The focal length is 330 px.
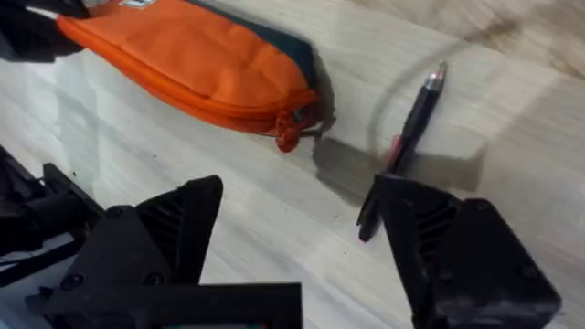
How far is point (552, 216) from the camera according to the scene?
20.1 centimetres

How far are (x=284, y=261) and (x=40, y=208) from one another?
15.48 inches

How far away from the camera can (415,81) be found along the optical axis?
223mm

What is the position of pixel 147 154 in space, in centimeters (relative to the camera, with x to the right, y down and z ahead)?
(-18.4, -0.6, 41.2)

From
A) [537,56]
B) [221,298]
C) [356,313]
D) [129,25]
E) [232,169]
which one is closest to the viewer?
[221,298]

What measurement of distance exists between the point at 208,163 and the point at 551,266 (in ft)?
0.982

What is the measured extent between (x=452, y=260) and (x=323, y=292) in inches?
8.81

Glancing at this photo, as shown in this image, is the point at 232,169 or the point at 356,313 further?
the point at 232,169

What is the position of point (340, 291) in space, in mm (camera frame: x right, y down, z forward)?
(40, 120, 305)

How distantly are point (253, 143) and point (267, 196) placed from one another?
0.174 feet

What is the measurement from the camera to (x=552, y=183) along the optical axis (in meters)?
0.197

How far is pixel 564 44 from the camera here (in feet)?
0.583

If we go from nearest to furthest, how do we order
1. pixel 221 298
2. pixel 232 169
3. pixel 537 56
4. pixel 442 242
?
pixel 221 298 < pixel 442 242 < pixel 537 56 < pixel 232 169

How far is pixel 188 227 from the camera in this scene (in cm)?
14.9

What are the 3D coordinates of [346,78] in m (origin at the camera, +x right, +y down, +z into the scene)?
(0.037, -0.061, 0.248)

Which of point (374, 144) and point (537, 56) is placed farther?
point (374, 144)

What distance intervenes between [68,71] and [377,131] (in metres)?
0.444

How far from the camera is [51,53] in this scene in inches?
11.08

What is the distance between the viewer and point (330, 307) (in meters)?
0.317

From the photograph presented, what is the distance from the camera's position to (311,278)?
0.321 meters

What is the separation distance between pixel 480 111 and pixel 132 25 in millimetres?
242

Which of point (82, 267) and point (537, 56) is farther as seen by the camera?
point (537, 56)

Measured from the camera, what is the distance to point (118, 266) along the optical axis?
4.55 inches
